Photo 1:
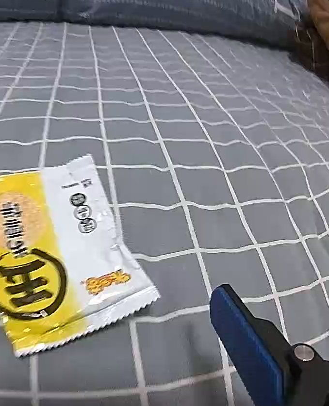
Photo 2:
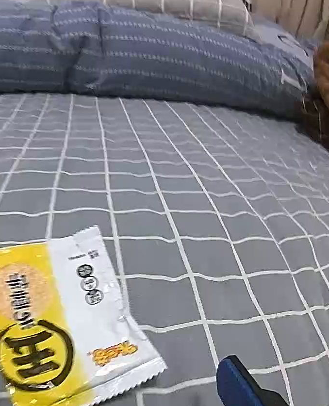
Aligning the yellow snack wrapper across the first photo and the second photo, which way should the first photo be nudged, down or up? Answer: down
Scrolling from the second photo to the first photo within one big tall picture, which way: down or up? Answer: down
